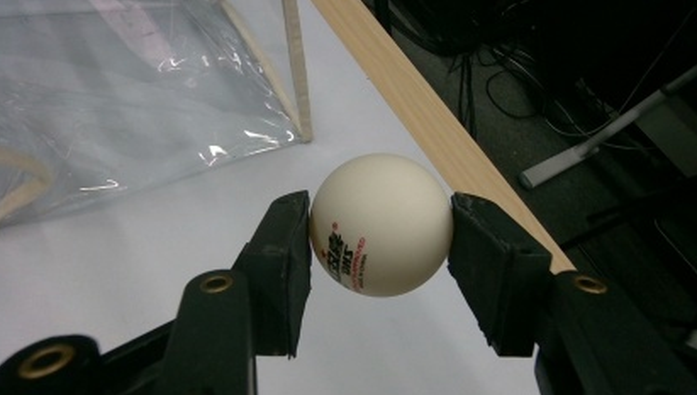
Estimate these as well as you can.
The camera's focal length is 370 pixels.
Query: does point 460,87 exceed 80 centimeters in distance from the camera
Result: yep
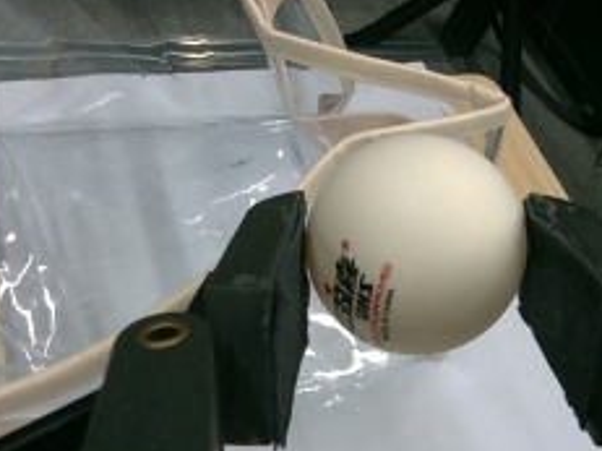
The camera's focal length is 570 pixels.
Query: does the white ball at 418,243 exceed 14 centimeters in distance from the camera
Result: nope
